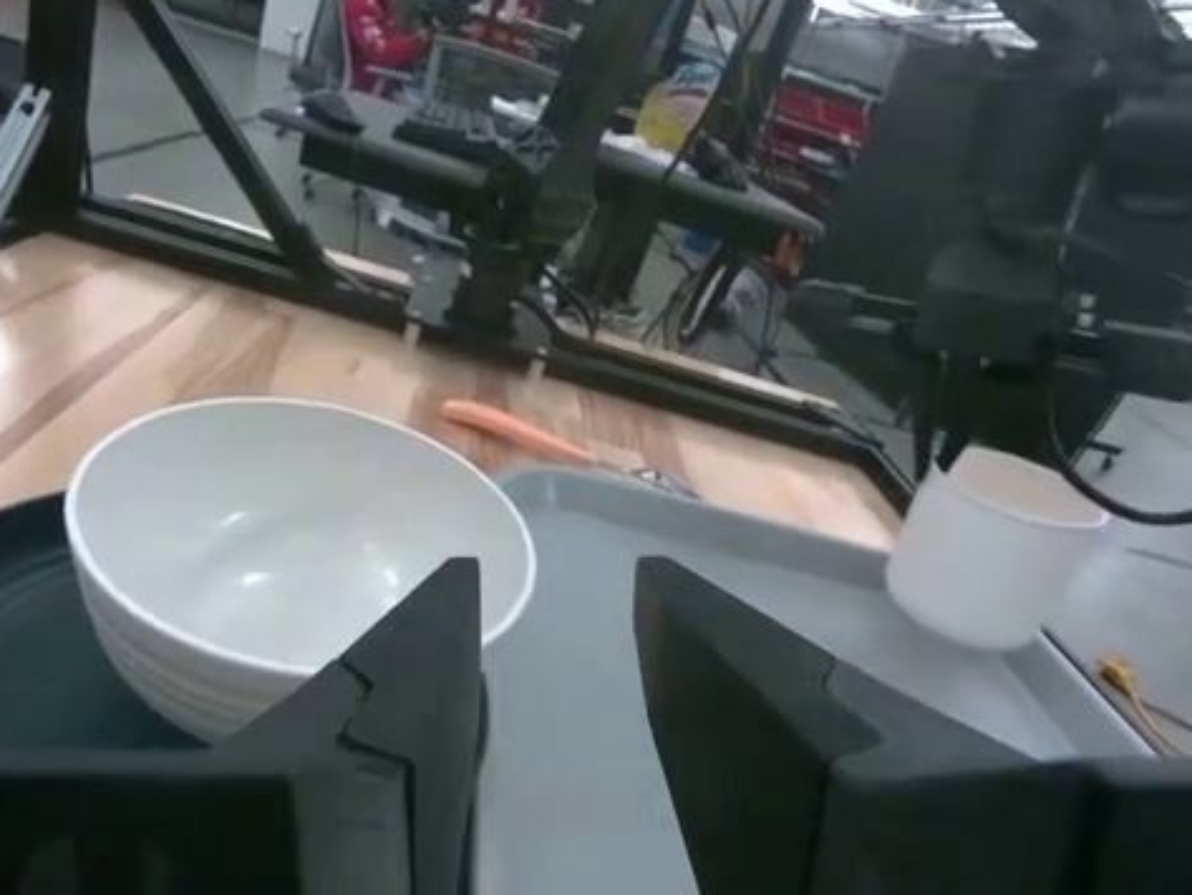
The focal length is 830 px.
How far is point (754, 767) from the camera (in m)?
0.070
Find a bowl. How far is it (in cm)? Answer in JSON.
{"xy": [303, 565], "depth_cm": 32.4}
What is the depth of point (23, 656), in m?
0.270
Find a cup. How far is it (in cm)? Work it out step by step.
Position in the image: (994, 548)
Endpoints: (929, 628), (1053, 469)
Span in the image = √((1053 − 929)² + (628 − 469)²) = 202 px
Physical span ≈ 10.6 cm
Depth = focal length × physical span / span in the image = 830 × 10.6 / 202 = 43.6 cm
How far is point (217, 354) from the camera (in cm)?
55.1
